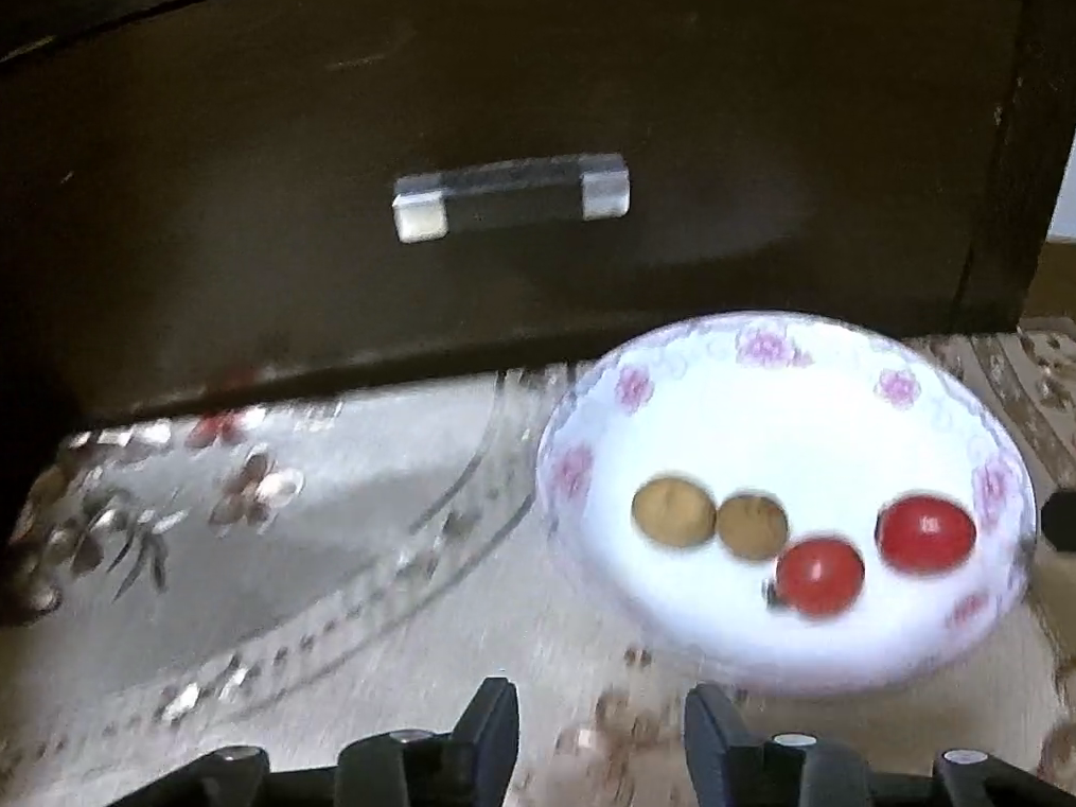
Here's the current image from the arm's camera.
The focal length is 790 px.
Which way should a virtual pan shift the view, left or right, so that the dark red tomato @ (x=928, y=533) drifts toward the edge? Left
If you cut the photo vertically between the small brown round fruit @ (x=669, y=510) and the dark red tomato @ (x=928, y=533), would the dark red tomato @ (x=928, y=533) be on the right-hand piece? Yes
